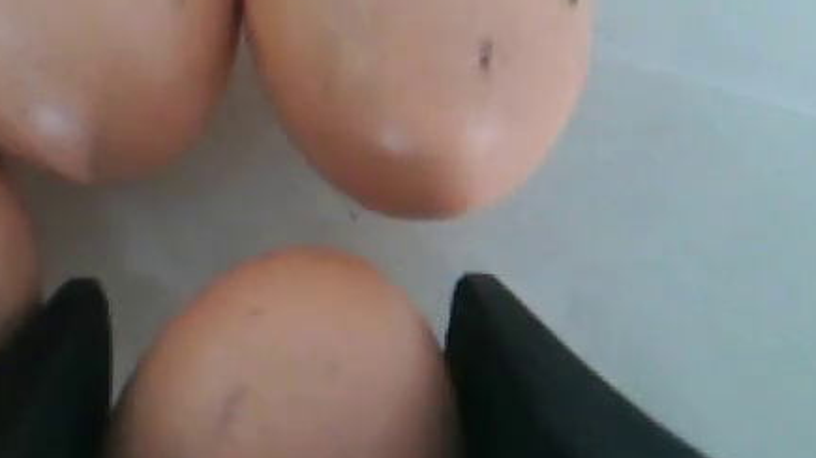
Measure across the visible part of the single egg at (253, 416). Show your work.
Real size ≈ 3.6 cm
Opposite edges: (117, 416), (454, 416)
Apparent size = 454 − 117 = 337 px
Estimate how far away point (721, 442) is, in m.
0.13
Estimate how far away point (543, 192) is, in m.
0.14
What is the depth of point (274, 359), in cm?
9.3
